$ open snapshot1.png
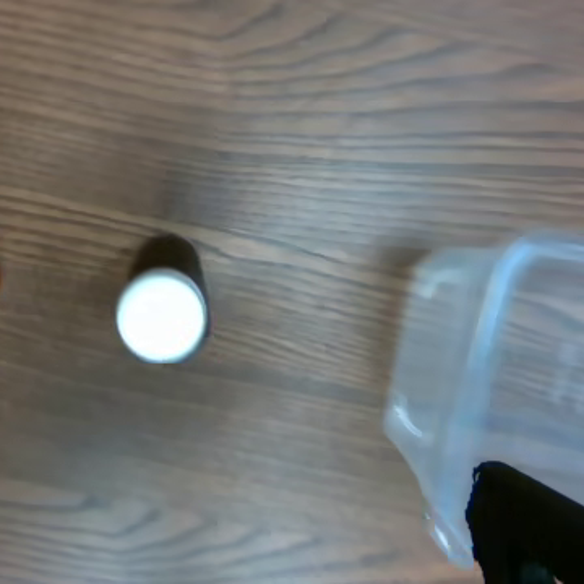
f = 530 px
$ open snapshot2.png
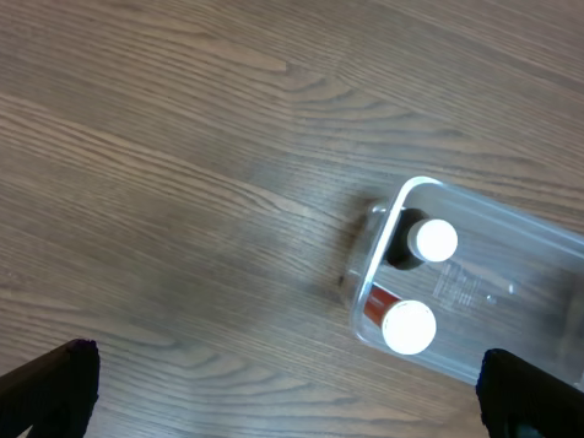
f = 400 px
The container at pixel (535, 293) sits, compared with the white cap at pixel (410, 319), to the right in the photo.
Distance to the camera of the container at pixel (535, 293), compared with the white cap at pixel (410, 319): farther.
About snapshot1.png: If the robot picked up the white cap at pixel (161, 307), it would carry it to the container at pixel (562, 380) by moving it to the right in the frame.
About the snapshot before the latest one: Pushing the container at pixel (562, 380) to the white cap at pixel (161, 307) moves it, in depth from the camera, closer
